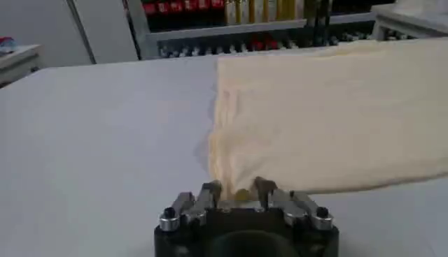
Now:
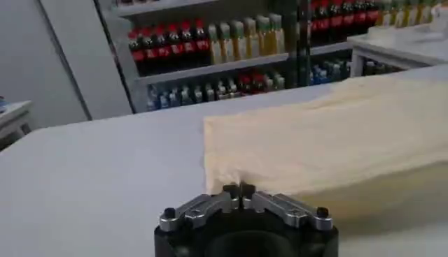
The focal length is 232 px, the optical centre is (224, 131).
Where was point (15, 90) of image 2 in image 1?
[24, 37]
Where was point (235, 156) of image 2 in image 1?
[240, 102]
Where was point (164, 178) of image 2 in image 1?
[168, 116]
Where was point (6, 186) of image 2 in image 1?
[18, 113]
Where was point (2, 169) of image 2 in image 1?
[13, 99]
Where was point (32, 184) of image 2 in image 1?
[42, 113]
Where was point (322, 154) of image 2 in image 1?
[327, 106]
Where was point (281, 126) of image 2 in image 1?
[289, 80]
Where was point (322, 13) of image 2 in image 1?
out of view
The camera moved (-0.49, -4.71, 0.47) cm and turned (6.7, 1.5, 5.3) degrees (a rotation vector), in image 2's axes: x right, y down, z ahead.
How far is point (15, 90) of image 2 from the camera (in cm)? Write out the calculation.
Same point in image 1: (24, 37)
Lens distortion: small
Corrected for the turn = (24, 37) rotated by (-6.7, -1.5, -5.3) degrees = (14, 84)
Disparity in y = 84 − 90 = -6 px, too small to triangulate
Estimated depth ≈ 181.6 cm
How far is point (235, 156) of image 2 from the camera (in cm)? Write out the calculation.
Same point in image 1: (240, 102)
Lens distortion: small
Corrected for the turn = (240, 102) rotated by (-6.7, -1.5, -5.3) degrees = (232, 128)
Disparity in y = 128 − 156 = -28 px
Pixels from centre = 128 − 131 = -3 px
Depth = (focal length × move down − pixels from centre × move ahead) ÷ disparity = (232 × (-4.71) − (-3) × 0.47) ÷ (-28) = (-1092.72 − (-1.41)) ÷ (-28) = -1091.31 ÷ (-28) = 39.0 cm
